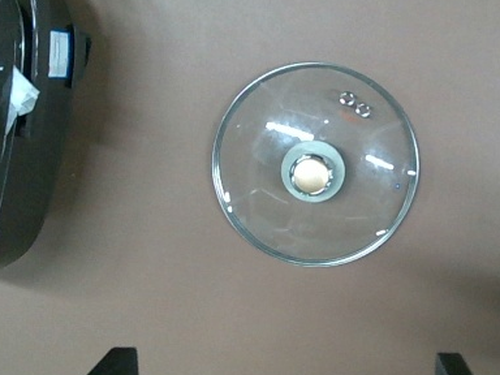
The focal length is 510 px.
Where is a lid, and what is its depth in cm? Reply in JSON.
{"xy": [317, 160], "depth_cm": 54.3}
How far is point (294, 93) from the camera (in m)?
0.578
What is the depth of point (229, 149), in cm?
59.6
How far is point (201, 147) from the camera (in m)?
0.597
